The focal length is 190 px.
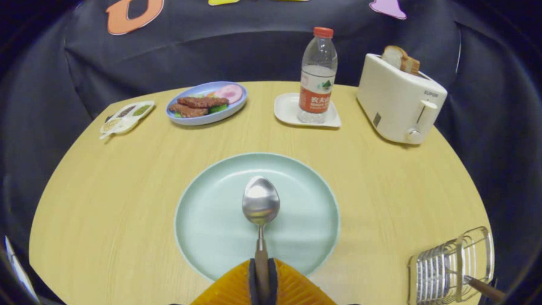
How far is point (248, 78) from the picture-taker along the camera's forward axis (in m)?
0.677

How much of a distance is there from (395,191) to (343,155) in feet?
0.400

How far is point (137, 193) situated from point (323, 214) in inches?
12.00

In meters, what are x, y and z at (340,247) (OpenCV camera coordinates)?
(0.091, 0.137, 0.208)

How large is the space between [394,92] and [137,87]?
881mm

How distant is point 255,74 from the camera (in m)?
0.662

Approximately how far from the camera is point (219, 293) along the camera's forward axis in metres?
0.075

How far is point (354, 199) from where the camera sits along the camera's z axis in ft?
0.872

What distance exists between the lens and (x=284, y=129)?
39.6 centimetres

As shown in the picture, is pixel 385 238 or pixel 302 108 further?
pixel 302 108

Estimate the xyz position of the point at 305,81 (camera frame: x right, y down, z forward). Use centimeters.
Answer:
(6.4, -15.5, 33.8)

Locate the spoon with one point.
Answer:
(261, 200)

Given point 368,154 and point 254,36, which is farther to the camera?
point 254,36

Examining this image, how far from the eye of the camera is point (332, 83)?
0.330 m

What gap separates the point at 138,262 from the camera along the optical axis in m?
0.177

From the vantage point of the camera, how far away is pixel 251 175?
293 millimetres

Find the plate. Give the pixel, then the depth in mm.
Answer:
(213, 227), 227 mm

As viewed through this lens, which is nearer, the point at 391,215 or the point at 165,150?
the point at 391,215

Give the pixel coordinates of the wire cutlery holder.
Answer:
(447,270)

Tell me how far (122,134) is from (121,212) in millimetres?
295
